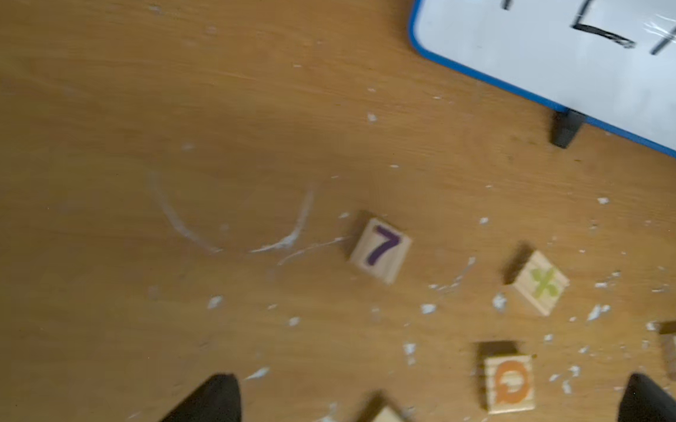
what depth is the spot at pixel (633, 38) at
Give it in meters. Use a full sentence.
The range from the camera to the spot at pixel (633, 38) is 0.222 m.
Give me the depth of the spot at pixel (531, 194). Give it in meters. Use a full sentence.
Measured from the camera, the spot at pixel (531, 194) is 0.276 m away.
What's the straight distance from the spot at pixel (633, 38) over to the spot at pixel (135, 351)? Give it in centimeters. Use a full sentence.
As the crow flies, the spot at pixel (633, 38) to the spot at pixel (135, 351) is 34.9 cm.
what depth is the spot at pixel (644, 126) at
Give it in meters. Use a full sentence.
In this image, the depth of the spot at pixel (644, 126) is roughly 0.257 m.
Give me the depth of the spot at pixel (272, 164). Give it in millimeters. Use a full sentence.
From where the picture was taken, the spot at pixel (272, 164) is about 271 mm away.
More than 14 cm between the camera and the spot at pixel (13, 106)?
yes
